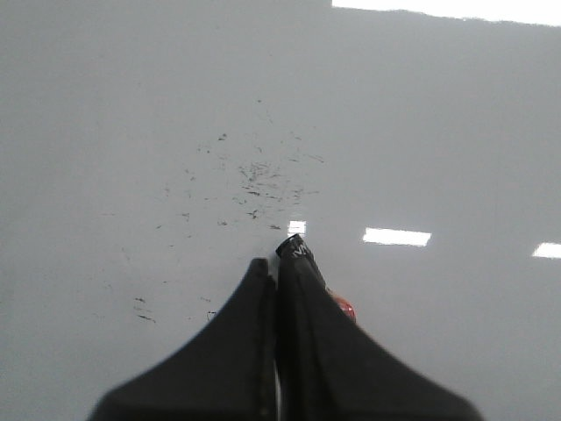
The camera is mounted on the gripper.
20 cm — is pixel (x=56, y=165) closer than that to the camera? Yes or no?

no

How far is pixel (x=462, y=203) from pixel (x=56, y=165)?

31.2 cm

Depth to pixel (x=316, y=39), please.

34.9 cm

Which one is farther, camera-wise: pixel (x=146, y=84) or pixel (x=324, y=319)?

pixel (x=146, y=84)

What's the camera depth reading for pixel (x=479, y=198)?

34.0 cm

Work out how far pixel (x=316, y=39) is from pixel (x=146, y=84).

13.9 cm

